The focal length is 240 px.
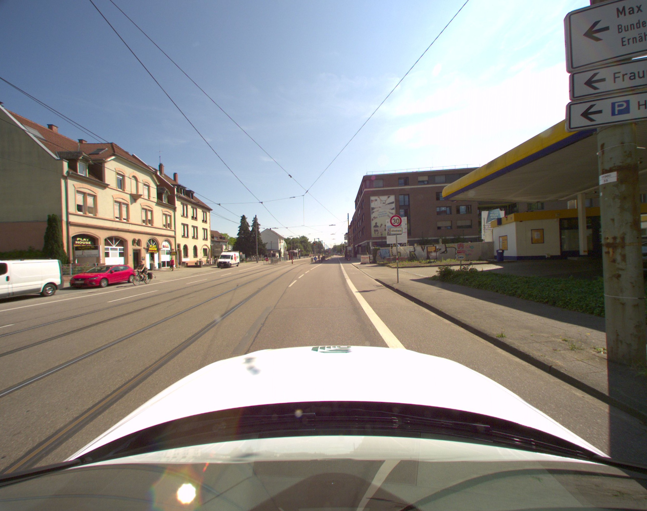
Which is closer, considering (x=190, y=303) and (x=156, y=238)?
(x=190, y=303)

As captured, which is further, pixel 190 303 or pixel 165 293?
pixel 165 293

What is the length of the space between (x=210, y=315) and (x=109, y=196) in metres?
28.6

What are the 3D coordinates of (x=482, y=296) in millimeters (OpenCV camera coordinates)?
(4752, 1293, 7427)

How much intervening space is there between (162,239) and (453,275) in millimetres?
37301

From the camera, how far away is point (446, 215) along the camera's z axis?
48238mm

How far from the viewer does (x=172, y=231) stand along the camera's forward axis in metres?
36.4

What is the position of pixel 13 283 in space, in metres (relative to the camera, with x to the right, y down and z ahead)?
(-14.64, 1.33, 11.25)

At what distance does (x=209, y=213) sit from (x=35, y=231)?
29123 mm

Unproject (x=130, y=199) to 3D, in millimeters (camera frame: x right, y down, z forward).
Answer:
(-23358, -6358, 28698)

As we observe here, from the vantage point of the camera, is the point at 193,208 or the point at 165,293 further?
the point at 193,208

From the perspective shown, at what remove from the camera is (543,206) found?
46.4 m

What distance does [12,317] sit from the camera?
7494mm

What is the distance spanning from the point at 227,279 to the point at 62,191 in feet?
58.3

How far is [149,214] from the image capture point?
31.8 metres

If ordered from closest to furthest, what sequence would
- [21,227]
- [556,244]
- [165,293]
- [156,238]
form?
[165,293] < [556,244] < [21,227] < [156,238]

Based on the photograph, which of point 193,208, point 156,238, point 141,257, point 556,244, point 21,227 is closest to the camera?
point 556,244

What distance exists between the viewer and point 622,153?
2.97 m

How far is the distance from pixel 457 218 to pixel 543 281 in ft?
149

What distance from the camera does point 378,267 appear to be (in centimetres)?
2469

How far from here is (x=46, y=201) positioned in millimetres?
20877

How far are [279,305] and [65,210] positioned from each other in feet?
85.2

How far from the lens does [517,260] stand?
1793 centimetres
